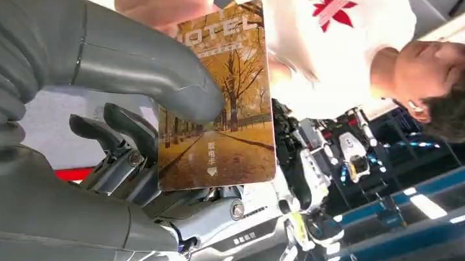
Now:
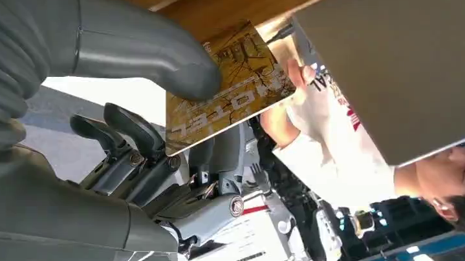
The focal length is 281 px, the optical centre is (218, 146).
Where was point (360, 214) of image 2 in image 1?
[355, 158]
